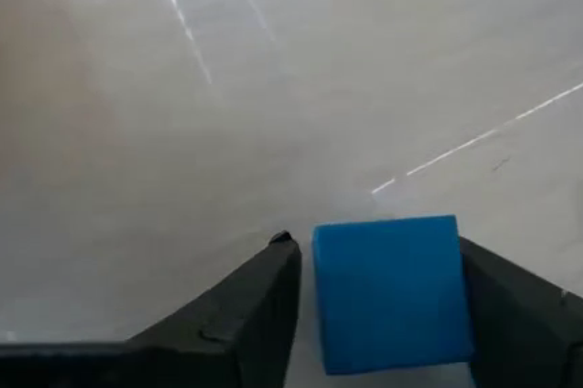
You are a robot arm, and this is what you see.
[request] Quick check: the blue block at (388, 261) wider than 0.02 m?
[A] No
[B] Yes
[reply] B
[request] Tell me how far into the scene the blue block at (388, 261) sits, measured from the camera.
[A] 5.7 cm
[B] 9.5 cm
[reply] B
